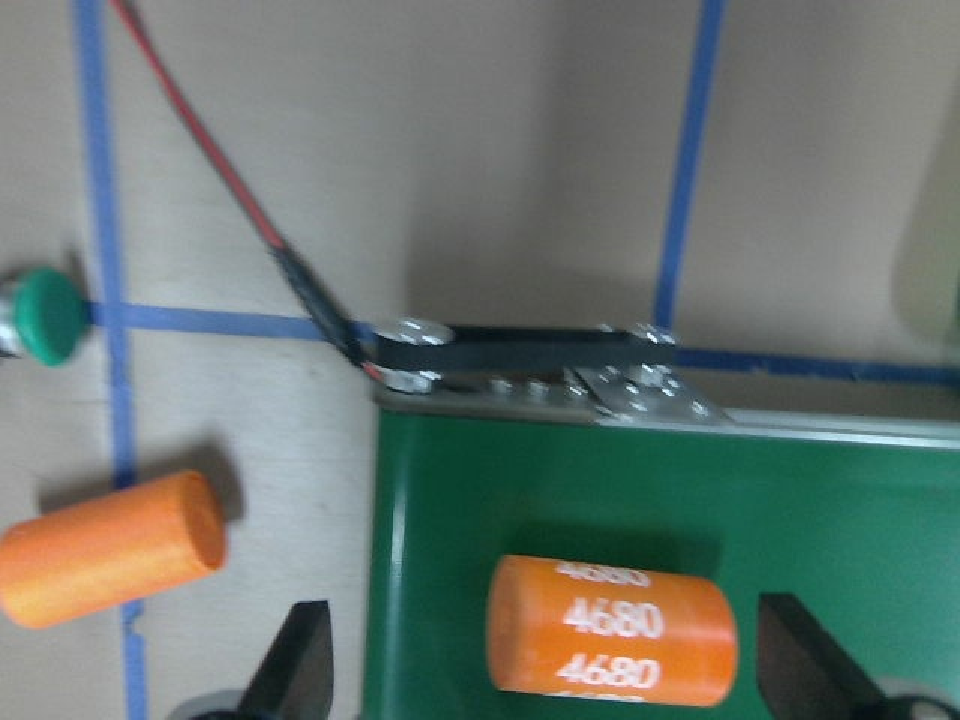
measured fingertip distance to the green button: 0.218 metres
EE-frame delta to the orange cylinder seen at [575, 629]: right by 0.019 metres / down by 0.044 metres / forward by 0.077 metres
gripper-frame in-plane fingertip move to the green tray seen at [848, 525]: right by 0.137 metres / down by 0.024 metres
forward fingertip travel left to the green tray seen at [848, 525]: 0.125 metres
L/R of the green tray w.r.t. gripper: right
